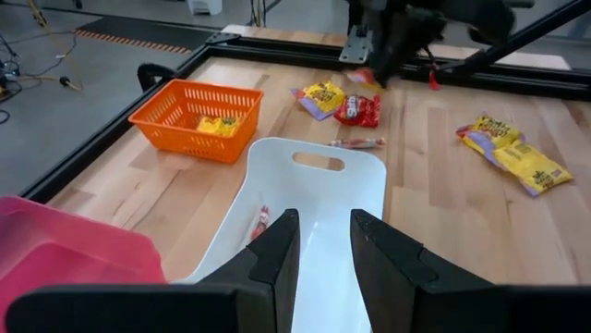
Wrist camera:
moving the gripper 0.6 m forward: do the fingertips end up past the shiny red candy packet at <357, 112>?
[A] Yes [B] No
A
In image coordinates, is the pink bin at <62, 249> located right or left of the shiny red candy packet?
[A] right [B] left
B
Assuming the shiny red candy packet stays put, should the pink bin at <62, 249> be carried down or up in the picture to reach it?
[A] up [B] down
A
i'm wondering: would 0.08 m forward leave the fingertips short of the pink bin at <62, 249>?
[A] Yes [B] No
A
